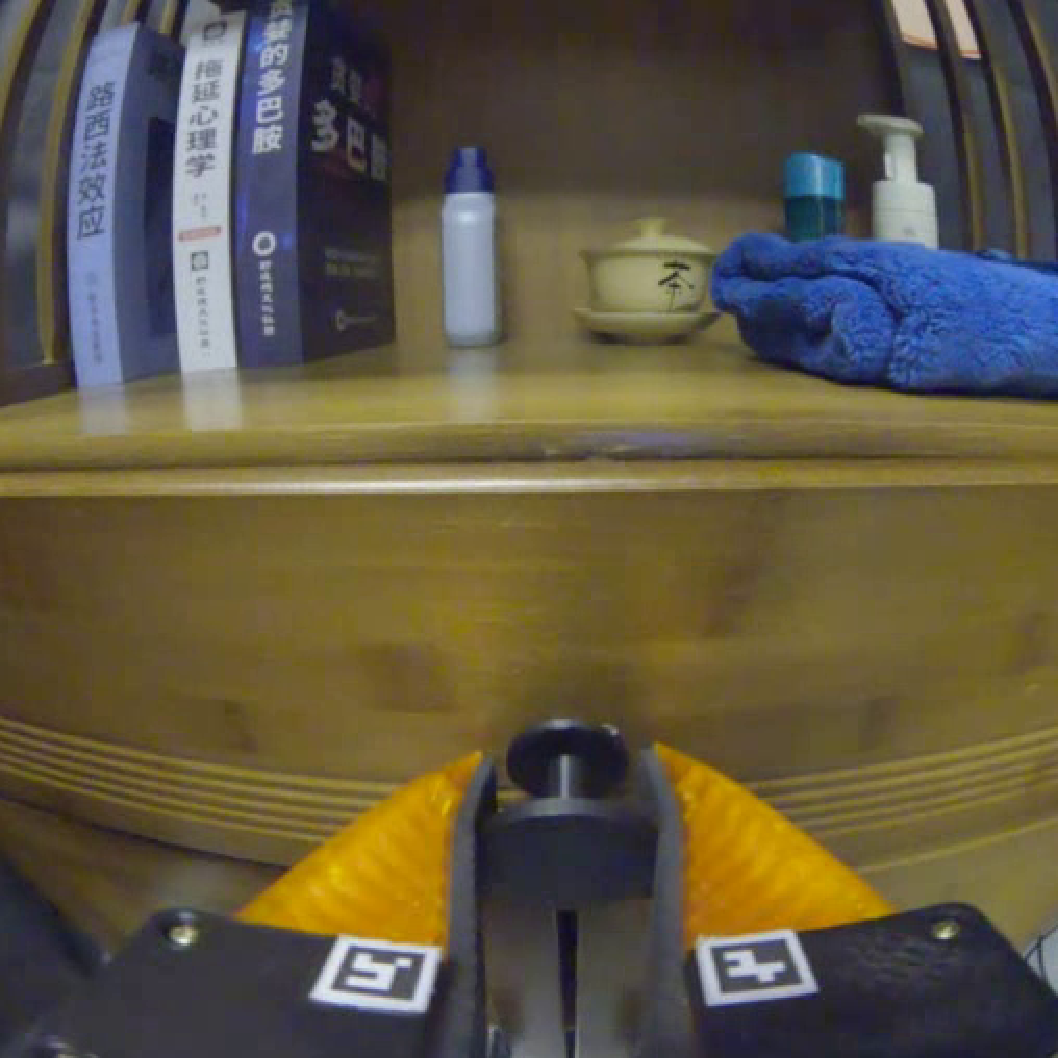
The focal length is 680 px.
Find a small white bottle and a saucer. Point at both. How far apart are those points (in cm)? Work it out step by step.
Small white bottle: at (469, 303), depth ~ 37.6 cm
Saucer: at (627, 323), depth ~ 36.8 cm
Difference in the image plane ~ 9.2 cm
Depth difference = 37.6 - 36.8 = 0.8 cm
Straight-line distance = sqrt(difference in the image plane**2 + depth difference**2) = sqrt(9.2**2 + 0.8**2) = 9.2 cm
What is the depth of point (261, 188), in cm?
28.7
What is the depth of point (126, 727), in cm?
15.3
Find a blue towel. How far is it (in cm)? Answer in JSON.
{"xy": [877, 313], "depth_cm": 18.4}
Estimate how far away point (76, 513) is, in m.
0.136
